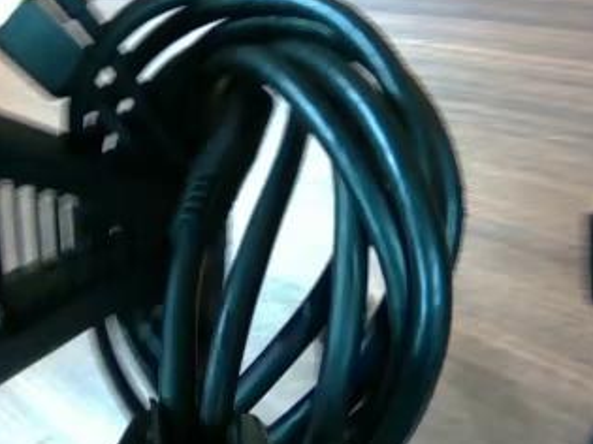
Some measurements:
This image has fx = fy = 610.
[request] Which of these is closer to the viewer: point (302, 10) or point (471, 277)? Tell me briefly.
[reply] Point (302, 10), by the look of it.
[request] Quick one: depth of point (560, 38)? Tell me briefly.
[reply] About 0.296 meters.
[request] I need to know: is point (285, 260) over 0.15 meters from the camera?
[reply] Yes.
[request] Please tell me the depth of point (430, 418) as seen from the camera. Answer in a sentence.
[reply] It's roughly 0.291 meters from the lens.
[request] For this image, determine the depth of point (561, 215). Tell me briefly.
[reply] Somewhere near 0.283 meters.
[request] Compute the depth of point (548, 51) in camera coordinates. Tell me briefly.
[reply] About 0.297 meters.
